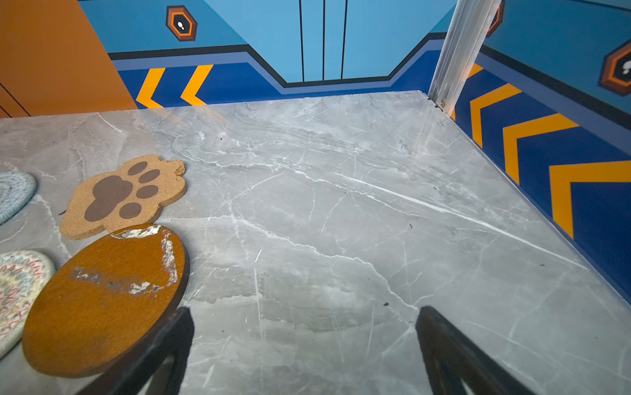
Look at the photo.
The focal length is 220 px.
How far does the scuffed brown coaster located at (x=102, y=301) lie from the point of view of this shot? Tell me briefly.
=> Roughly 17.1 cm.
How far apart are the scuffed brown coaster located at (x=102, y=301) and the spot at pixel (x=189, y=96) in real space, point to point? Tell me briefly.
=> I get 35.7 cm.
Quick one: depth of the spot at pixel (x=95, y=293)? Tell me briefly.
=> Depth: 17.5 cm.
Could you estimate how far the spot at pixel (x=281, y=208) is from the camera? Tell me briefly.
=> I'd estimate 23.5 cm.
